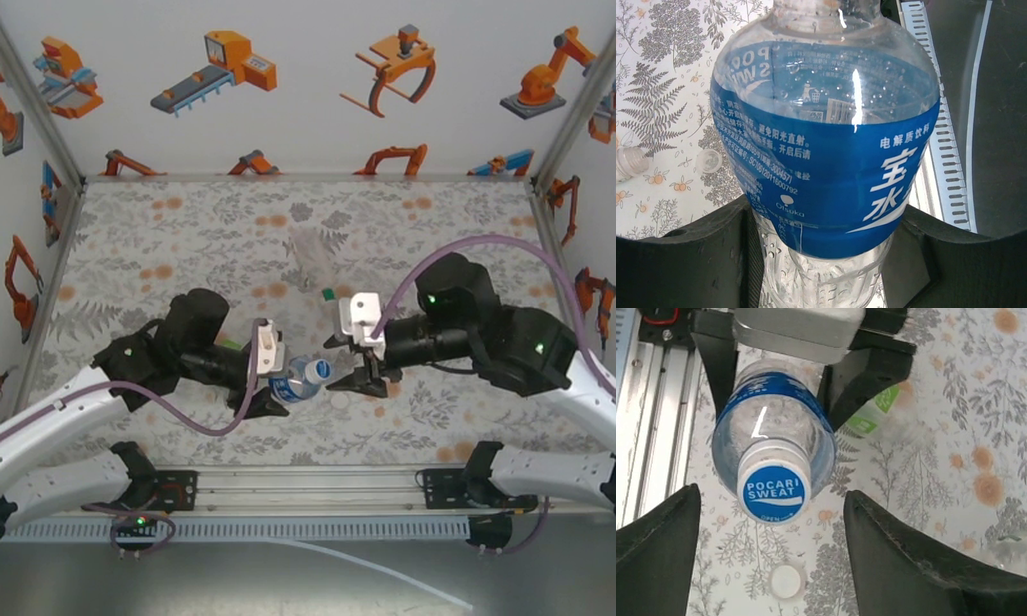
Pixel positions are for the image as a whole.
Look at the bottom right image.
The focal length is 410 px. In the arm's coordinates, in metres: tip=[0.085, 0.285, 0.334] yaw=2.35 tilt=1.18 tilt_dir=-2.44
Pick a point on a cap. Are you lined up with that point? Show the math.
Cap: pixel (775, 489)
Spot straight below the gripper: (766, 503)
Offset right in the image ≈ 0.002 m
Offset up in the image ≈ 0.005 m
Image right, in the arm's axes = (cos(yaw), sin(yaw)) = (cos(2.35), sin(2.35)) = (-0.703, 0.711)
Image up, in the arm's axes = (-sin(yaw), cos(yaw)) = (-0.711, -0.703)
Move = offset right × image right + offset up × image up = 0.002 × (-0.703, 0.711) + 0.005 × (-0.711, -0.703) = (-0.005, -0.002) m
Target = tip + move = (0.085, 0.285) + (-0.005, -0.002) = (0.080, 0.283) m
Distance to move = √((-0.005)² + (-0.002)²) = 0.005 m
Lined up (within 0.02 m)? 0.005 < 0.02, so yes
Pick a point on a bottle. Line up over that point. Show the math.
Bottle: pixel (773, 431)
Spot straight below the gripper: (766, 503)
Offset right in the image ≈ 0.005 m
Offset up in the image ≈ 0.036 m
Image right, in the arm's axes = (cos(yaw), sin(yaw)) = (cos(2.35), sin(2.35)) = (-0.703, 0.711)
Image up, in the arm's axes = (-sin(yaw), cos(yaw)) = (-0.711, -0.703)
Move = offset right × image right + offset up × image up = 0.005 × (-0.703, 0.711) + 0.036 × (-0.711, -0.703) = (-0.029, -0.022) m
Target = tip + move = (0.085, 0.285) + (-0.029, -0.022) = (0.056, 0.263) m
Distance to move = √((-0.029)² + (-0.022)²) = 0.036 m
Lined up before the move (within 0.02 m)? 0.036 ≥ 0.02, so no
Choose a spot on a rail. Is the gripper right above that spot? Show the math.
Rail: pixel (649, 436)
Spot straight below the gripper: (766, 503)
Offset right in the image ≈ -0.092 m
Offset up in the image ≈ 0.126 m
Image right, in the arm's axes = (cos(yaw), sin(yaw)) = (cos(2.35), sin(2.35)) = (-0.703, 0.711)
Image up, in the arm's axes = (-sin(yaw), cos(yaw)) = (-0.711, -0.703)
Move = offset right × image right + offset up × image up = -0.092 × (-0.703, 0.711) + 0.126 × (-0.711, -0.703) = (-0.025, -0.154) m
Target = tip + move = (0.085, 0.285) + (-0.025, -0.154) = (0.060, 0.131) m
Distance to move = √((-0.025)² + (-0.154)²) = 0.156 m
Lined up (within 0.02 m)? 0.156 ≥ 0.02, so no
